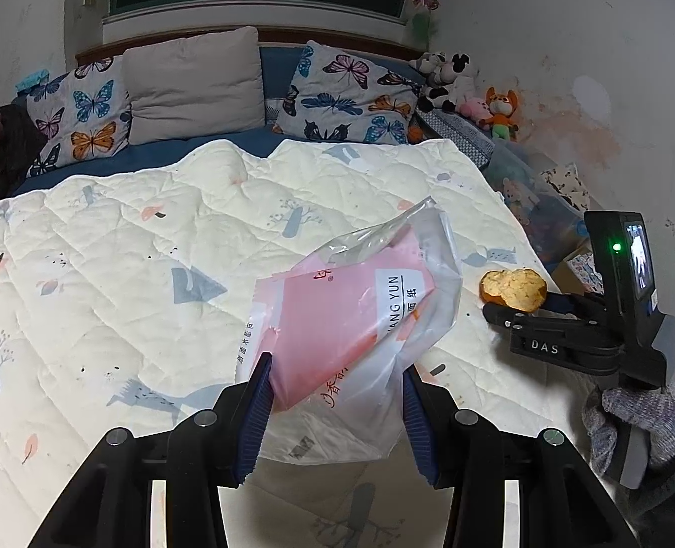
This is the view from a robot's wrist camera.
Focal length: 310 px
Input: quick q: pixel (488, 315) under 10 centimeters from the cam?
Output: no
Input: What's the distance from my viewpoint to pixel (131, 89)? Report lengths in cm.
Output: 90.5 centimeters
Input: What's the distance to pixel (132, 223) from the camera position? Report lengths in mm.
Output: 251 millimeters
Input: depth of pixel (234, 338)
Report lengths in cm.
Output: 19.8 centimeters
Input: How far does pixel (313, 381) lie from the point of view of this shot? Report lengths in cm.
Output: 10.4 centimeters
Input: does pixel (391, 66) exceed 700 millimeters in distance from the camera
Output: yes
